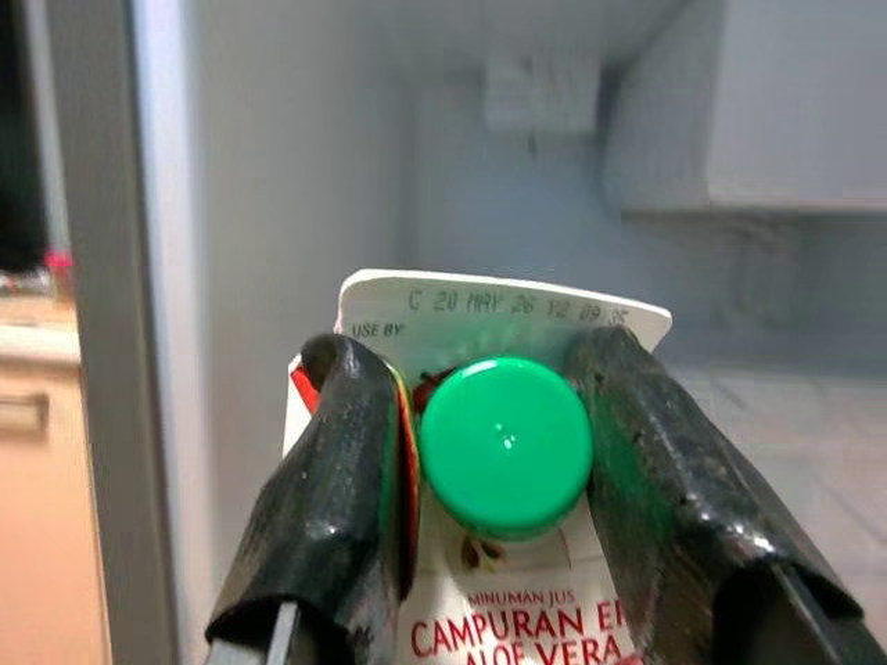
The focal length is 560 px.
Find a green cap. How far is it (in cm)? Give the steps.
Position in the image: (506, 432)
Opposite edges: (444, 383), (570, 509)
Apparent span = √((570 − 444)² + (509 − 383)²) = 178 px
Physical span ≈ 2.6 cm
Distance from the camera = focal length × physical span ÷ apparent span = 560 × 2.6 ÷ 178 = 8.2 cm
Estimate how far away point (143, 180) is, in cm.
14.1
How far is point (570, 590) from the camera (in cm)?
9.3
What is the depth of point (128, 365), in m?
0.15
